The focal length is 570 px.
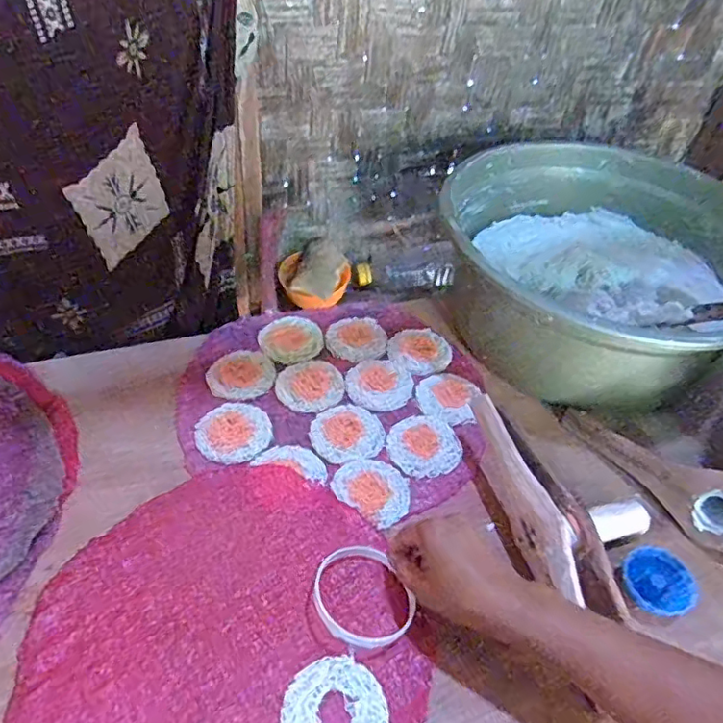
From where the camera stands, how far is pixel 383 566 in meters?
0.530

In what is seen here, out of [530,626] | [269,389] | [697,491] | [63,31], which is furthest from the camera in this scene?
[269,389]

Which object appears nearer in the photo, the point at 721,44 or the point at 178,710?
the point at 178,710

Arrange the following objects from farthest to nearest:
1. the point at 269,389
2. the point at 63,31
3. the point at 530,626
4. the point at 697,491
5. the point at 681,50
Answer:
the point at 681,50, the point at 269,389, the point at 697,491, the point at 63,31, the point at 530,626

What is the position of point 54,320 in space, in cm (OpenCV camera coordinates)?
(-38.1, -5.1, 71.1)

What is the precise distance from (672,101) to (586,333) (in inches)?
24.51

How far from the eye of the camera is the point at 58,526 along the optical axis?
0.539m

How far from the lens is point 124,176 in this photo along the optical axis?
0.615m

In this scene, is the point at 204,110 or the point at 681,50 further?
the point at 681,50

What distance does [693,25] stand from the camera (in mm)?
867

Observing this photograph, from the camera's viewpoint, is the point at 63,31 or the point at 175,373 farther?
the point at 175,373

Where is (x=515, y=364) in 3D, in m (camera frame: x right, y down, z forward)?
(0.190, 0.004, 0.705)

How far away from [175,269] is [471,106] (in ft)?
1.630

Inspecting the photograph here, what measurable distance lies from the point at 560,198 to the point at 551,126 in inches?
5.61

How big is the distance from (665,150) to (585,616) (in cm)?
88.4

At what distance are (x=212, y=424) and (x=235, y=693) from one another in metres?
0.268

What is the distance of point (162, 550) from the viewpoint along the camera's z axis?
0.531 metres

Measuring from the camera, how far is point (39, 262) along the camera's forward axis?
2.159ft

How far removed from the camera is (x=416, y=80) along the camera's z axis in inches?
31.60

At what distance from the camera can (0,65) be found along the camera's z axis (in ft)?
1.686

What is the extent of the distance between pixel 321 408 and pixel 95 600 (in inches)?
11.57

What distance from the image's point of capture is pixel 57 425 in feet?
2.033

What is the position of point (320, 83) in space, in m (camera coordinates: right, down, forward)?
(-0.054, -0.370, 0.761)
